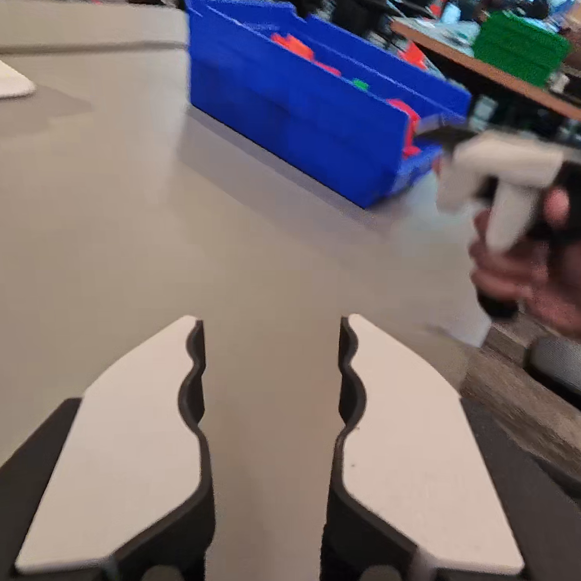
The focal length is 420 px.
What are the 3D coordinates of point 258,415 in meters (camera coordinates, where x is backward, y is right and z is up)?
(-0.234, -0.019, -0.076)

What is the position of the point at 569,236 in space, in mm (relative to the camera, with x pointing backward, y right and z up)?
(-269, 168, 28)

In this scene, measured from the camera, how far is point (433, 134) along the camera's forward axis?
300 millimetres

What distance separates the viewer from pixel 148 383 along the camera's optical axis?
9.3 centimetres

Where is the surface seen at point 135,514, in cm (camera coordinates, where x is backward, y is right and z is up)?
(-6.2, -2.5, -3.7)

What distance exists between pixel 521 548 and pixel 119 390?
3.19 inches

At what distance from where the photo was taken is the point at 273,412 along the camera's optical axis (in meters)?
0.24

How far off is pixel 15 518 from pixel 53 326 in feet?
0.67

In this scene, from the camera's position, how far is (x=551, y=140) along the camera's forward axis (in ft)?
1.01

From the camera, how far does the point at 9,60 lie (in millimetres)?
492

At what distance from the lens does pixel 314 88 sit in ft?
1.47

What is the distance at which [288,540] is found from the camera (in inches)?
7.26

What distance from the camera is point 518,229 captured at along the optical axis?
26.9 cm

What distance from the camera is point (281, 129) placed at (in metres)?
0.49
